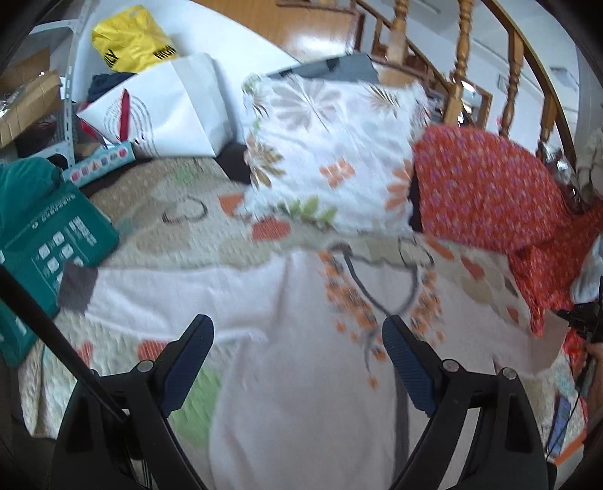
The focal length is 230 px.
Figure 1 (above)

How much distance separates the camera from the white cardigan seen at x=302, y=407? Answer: about 227 millimeters
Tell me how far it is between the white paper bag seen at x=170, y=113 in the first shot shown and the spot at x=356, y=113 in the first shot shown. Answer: about 472 millimeters
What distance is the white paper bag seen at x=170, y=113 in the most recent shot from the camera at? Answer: about 461 millimeters
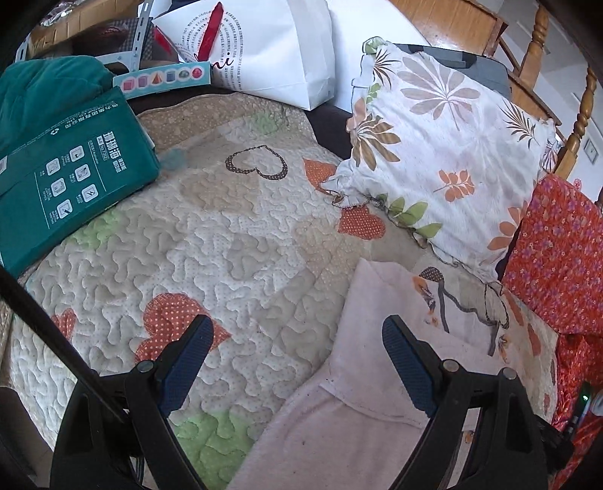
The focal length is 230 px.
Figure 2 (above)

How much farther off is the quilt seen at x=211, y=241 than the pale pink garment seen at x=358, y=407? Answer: about 67 millimeters
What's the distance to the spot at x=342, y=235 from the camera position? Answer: about 331 millimeters
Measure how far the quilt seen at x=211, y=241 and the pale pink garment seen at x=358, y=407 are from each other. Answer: about 237 millimeters
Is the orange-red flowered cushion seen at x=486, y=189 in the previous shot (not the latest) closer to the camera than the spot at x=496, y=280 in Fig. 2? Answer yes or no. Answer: no
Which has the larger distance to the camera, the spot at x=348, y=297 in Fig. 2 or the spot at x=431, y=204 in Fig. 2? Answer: the spot at x=431, y=204 in Fig. 2
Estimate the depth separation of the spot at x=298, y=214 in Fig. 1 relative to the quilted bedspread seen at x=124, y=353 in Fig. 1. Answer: about 307 millimeters
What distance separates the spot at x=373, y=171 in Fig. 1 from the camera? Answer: about 483 millimeters
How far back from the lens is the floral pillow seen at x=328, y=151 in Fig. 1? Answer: about 491 millimeters
